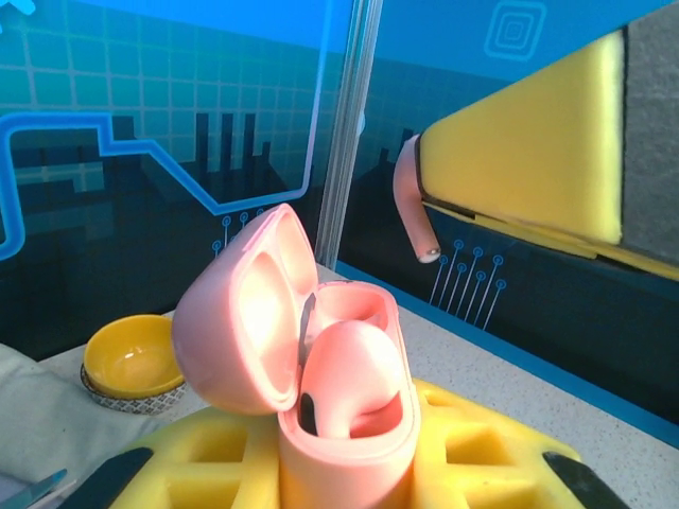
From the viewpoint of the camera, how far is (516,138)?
3.03 inches

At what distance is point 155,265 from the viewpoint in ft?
1.96

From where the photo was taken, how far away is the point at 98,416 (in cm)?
40.1

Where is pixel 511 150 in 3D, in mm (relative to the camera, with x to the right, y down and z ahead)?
(33, -20, 78)

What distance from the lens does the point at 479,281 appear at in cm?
73.3

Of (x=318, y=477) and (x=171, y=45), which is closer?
(x=318, y=477)

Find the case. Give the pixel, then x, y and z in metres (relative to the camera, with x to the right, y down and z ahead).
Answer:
[350,435], at (0.002, 0.026, 0.060)

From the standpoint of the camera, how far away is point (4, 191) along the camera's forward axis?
1.380 ft

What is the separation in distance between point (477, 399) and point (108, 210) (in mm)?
548

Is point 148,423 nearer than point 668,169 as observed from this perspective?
No

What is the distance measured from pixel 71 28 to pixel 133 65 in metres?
0.07

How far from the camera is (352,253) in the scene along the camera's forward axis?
89.4cm

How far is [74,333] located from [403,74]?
2.134ft

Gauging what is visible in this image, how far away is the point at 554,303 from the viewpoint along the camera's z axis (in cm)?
66.4

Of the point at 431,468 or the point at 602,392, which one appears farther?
the point at 602,392

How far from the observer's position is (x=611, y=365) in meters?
0.63

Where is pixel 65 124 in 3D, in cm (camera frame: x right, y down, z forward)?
(-29.7, -14.0, 44.2)

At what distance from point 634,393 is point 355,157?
616mm
